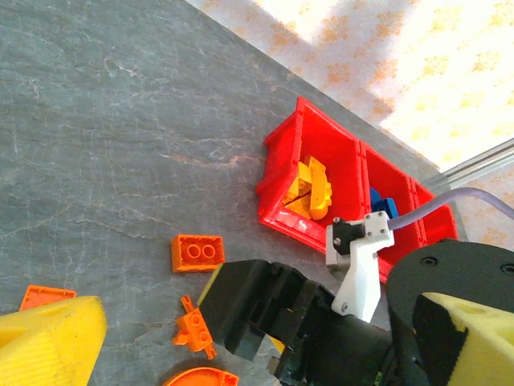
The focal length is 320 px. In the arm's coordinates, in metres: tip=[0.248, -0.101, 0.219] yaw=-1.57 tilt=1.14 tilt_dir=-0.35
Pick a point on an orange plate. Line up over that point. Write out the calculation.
Orange plate: pixel (202, 374)
Going straight down, the gripper lands at: (95, 360)
Error right in the image ~ 0.086 m
Error up in the image ~ -0.006 m
Image right, in the arm's axes = (cos(yaw), sin(yaw)) = (cos(-1.57), sin(-1.57)) = (0.001, -1.000)
Image up, in the arm's axes = (-sin(yaw), cos(yaw)) = (1.000, 0.001)
Move = error right * image right + error up * image up = 0.086 * (0.001, -1.000) + (-0.006) * (1.000, 0.001) = (-0.006, -0.086) m
New position = tip + move = (0.248, -0.101) + (-0.006, -0.086) = (0.242, -0.187) m
Distance to move = sqrt((-0.006)**2 + (-0.086)**2) = 0.086 m
Already lined up (within 0.02 m)? 0.086 >= 0.02, so no
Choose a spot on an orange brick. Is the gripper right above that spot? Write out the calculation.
Orange brick: pixel (195, 253)
Going straight down, the gripper lands at: (95, 360)
Error right in the image ~ 0.065 m
Error up in the image ~ 0.096 m
Image right, in the arm's axes = (cos(yaw), sin(yaw)) = (cos(-1.57), sin(-1.57)) = (0.001, -1.000)
Image up, in the arm's axes = (-sin(yaw), cos(yaw)) = (1.000, 0.001)
Move = error right * image right + error up * image up = 0.065 * (0.001, -1.000) + 0.096 * (1.000, 0.001) = (0.096, -0.065) m
New position = tip + move = (0.248, -0.101) + (0.096, -0.065) = (0.344, -0.166) m
Distance to move = sqrt(0.096**2 + (-0.065)**2) = 0.116 m
Lined up (within 0.02 m)? 0.116 >= 0.02, so no
